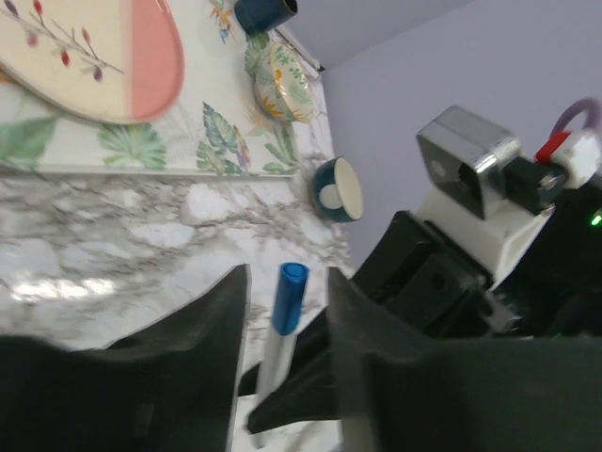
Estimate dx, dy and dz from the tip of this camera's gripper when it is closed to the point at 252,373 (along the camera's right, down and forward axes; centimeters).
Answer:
(-1.9, 5.4, 3.7)

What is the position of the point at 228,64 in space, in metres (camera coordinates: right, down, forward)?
(-0.103, -0.227, 0.503)

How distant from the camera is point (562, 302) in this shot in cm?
22.4

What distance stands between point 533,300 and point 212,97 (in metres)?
0.403

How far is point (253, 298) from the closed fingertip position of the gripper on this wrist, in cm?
31.4

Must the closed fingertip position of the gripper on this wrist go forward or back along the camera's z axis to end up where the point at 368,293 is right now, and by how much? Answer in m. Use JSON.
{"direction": "forward", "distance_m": 0.038}

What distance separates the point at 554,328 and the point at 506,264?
9.2cm

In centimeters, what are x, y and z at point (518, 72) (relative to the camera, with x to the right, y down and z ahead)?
(39.1, -28.6, 66.2)

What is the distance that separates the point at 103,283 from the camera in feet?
0.968

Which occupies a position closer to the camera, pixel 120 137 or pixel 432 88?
pixel 120 137

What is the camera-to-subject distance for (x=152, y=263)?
33.9 cm

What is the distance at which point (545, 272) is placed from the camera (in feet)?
0.683

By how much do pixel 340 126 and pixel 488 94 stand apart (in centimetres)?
30.5

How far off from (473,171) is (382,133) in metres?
0.670

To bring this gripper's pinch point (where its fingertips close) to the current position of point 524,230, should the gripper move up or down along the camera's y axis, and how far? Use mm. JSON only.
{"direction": "up", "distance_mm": 19}

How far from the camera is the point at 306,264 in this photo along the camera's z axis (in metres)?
0.580

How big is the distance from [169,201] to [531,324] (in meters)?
0.324

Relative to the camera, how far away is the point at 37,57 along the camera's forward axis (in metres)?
0.275

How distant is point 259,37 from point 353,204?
31.2 cm

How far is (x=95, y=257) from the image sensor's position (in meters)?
0.294

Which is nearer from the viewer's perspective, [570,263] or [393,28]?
[570,263]

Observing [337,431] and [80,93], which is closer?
[80,93]

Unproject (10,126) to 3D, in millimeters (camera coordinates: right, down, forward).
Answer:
(-207, -73, 257)

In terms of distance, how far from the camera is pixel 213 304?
0.338 feet

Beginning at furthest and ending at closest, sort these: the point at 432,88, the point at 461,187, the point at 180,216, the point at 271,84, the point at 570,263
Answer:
the point at 432,88, the point at 271,84, the point at 180,216, the point at 570,263, the point at 461,187

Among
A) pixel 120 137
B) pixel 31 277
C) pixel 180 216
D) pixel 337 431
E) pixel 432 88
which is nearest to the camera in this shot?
pixel 31 277

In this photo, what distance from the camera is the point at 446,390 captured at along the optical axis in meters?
0.036
